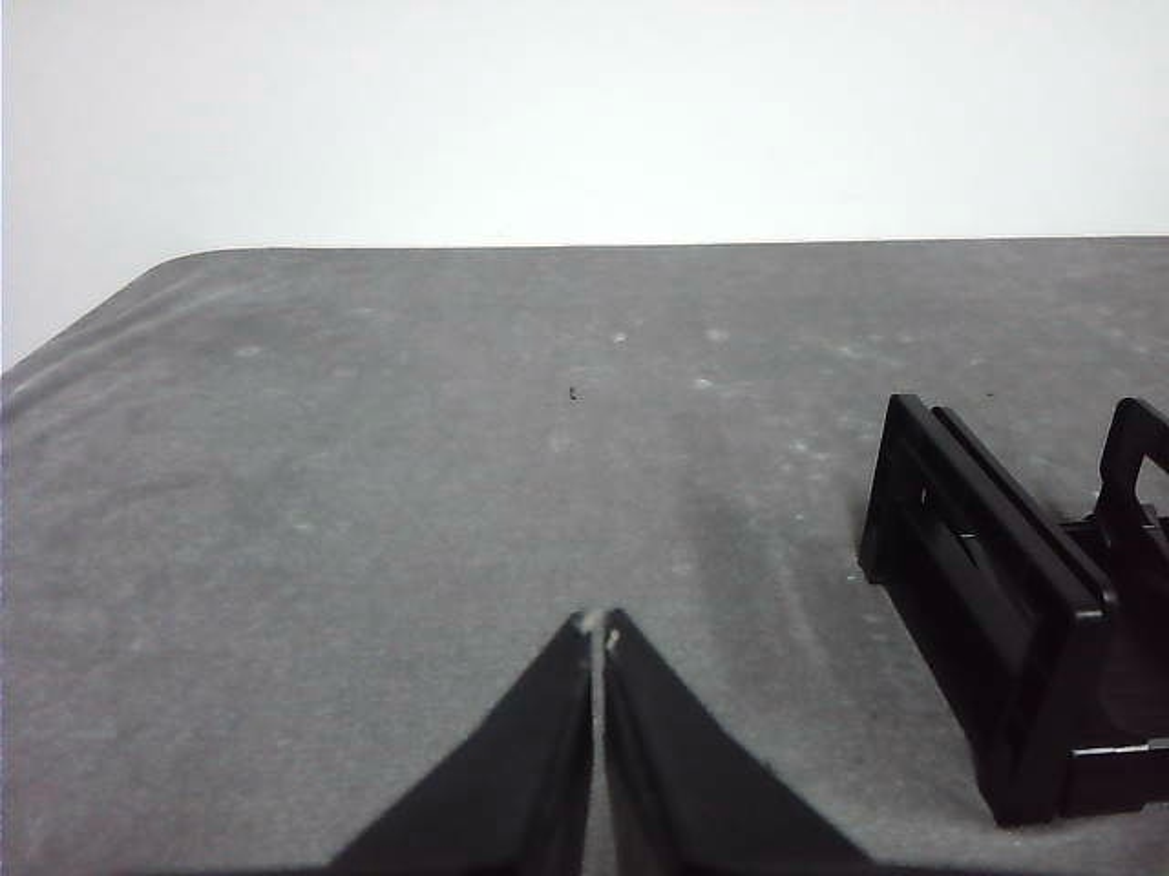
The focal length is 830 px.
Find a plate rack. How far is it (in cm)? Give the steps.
Location: (998, 619)
Edges: (1013, 477), (1013, 827)
Size in the image = 827 − 477 = 350 px
Physical size ≈ 10.0 cm
Distance = focal length × physical size / size in the image = 830 × 10.0 / 350 = 23.7 cm
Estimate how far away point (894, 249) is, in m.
0.703
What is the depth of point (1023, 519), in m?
0.233
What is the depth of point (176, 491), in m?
0.395
